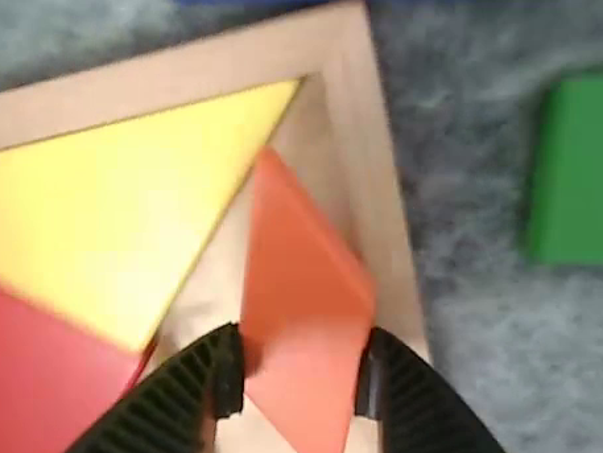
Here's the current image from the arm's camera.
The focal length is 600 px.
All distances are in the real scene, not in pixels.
What is the Euclidean distance between point 190,200 and point 571,127? Tell me briefly.
About 0.079 m, straight-line.
How far into the scene is point 190,200, counting from the camera? Tell me briefly.
Looks like 0.131 m.
How far is point 164,390 from me, looking through this camera? Answer in a sentence.
That's 0.105 m.
Give the depth of point 277,301 relative to the camera. Tell me briefly.
0.118 m from the camera.
If I'm looking through this camera, how far away is point 19,359? Answer in a sentence.
The depth is 0.147 m.
